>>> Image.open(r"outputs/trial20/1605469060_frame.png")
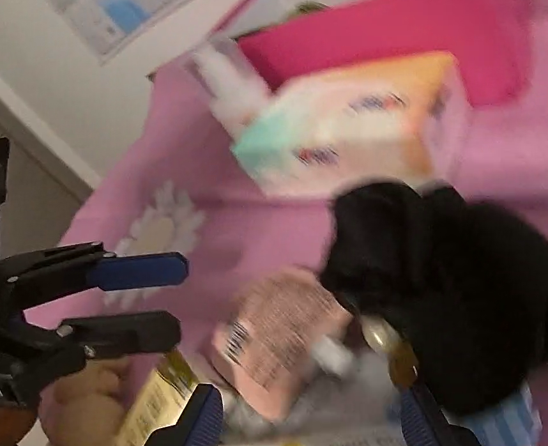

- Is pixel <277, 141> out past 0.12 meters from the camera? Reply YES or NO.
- YES
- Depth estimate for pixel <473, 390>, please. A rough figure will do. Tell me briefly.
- Somewhere near 0.10 meters.
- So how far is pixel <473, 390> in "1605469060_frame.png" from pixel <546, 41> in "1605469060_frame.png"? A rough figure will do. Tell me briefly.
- roughly 0.29 meters
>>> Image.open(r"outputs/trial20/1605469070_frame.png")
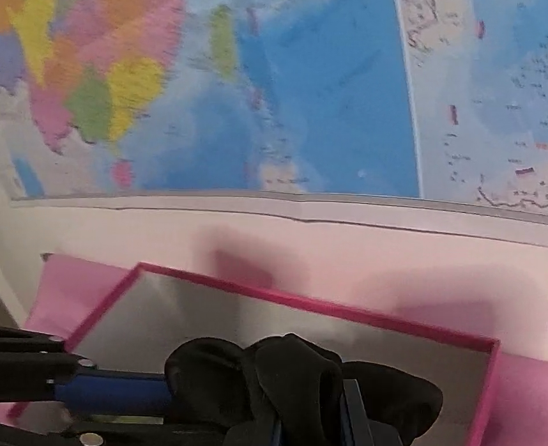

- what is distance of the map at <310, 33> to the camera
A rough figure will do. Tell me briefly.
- Roughly 0.19 meters.
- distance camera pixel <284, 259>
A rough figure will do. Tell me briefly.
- The camera is 0.29 meters from pixel <284, 259>.
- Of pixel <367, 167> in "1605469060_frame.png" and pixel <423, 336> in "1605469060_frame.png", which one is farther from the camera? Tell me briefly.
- Pixel <367, 167> in "1605469060_frame.png", it's more distant.
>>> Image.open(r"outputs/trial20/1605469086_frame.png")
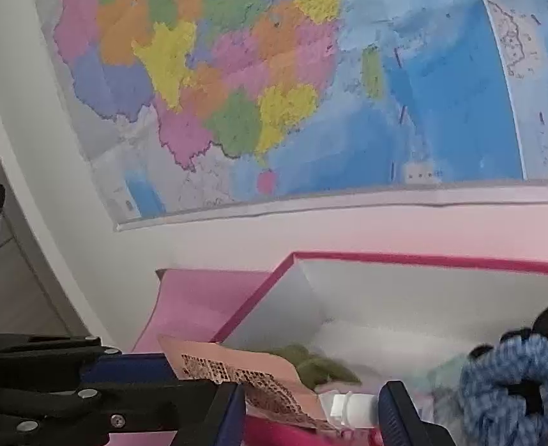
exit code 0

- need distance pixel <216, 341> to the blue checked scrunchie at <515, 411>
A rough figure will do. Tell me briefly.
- Roughly 0.25 meters.
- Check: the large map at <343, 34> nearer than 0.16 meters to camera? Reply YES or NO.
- NO
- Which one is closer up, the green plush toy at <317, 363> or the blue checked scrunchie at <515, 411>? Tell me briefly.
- Should be the blue checked scrunchie.
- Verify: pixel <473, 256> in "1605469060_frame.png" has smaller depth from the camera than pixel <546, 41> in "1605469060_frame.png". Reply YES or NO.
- YES
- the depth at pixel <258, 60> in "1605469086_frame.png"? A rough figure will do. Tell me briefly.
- I'd estimate 0.37 meters.
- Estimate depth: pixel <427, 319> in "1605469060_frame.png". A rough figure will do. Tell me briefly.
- Roughly 0.12 meters.
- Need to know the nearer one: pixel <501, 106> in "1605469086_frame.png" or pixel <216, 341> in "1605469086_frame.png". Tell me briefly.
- Pixel <501, 106> in "1605469086_frame.png" is in front.
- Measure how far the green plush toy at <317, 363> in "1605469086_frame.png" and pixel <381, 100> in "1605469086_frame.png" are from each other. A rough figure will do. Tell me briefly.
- roughly 0.22 meters
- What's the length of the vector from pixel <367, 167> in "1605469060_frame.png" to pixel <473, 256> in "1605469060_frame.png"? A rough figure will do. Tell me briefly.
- It comes to 0.10 meters.
